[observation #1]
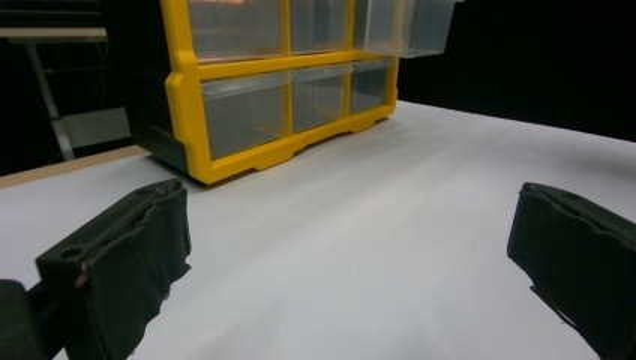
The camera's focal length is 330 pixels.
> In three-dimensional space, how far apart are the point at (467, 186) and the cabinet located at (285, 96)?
~230 millimeters
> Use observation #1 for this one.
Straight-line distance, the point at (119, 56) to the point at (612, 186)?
~565 millimeters
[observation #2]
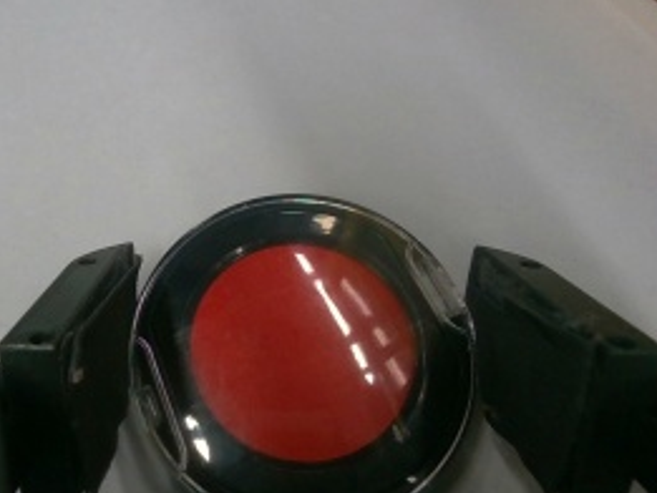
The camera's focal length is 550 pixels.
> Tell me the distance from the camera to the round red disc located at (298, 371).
~94 millimeters
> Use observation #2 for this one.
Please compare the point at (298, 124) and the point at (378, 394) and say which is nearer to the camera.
the point at (378, 394)
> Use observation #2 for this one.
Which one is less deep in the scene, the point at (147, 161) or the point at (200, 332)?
the point at (200, 332)
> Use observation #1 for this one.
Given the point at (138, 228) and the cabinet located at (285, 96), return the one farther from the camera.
the cabinet located at (285, 96)
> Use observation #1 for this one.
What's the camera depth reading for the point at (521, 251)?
~90 millimeters
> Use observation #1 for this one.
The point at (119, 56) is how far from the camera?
~354 millimeters
